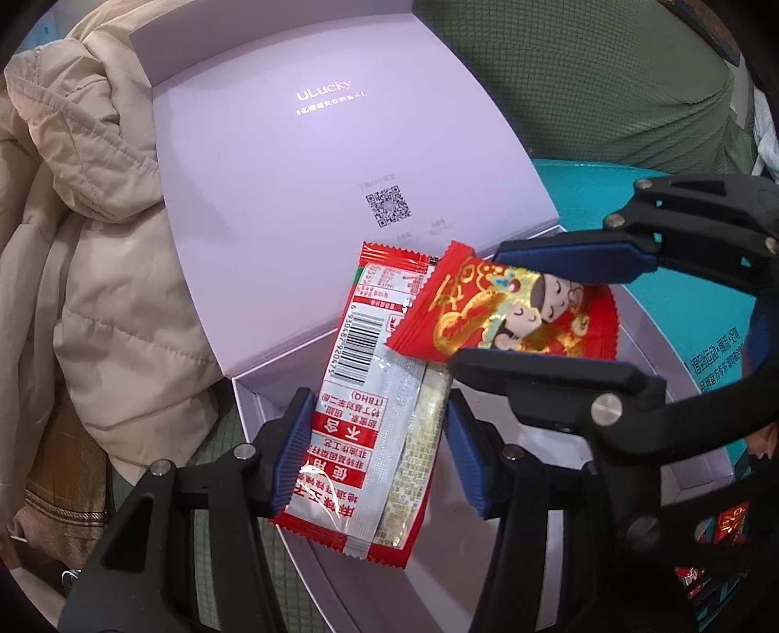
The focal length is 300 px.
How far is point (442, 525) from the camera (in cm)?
13.0
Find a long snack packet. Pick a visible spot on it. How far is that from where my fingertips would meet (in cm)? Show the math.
Where the fingertips would meet: pixel (380, 394), depth ≈ 13.1 cm
Long snack packet: pixel (363, 480), depth ≈ 10.0 cm
Ahead = object depth - fingertip depth = 10.0 - 13.1 = -3.1 cm
Right of the fingertips ≈ -0.6 cm
Down from the fingertips ≈ 2.6 cm
Total distance = √(ahead² + right² + down²) = √((-3.1)² + (-0.6)² + 2.6²) = 4.1 cm
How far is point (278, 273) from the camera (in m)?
0.138
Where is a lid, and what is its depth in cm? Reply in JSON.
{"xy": [304, 143], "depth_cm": 14.0}
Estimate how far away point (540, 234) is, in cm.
16.6
